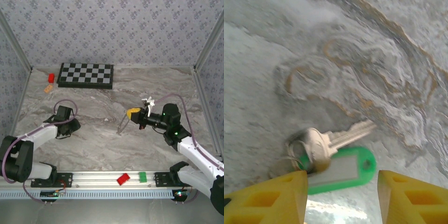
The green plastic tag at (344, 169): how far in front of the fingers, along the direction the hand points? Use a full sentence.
The fingertips would draw even with the green plastic tag at (344, 169) after a forward move of 11 mm.
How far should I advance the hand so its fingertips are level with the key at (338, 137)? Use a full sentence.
Along the gripper's pointing direction, the key at (338, 137) lies ahead of the fingertips by 18 mm.
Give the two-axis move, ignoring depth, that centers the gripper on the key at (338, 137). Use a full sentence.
To line the gripper up with the key at (338, 137), it should move 2 mm to the left and 14 mm up.
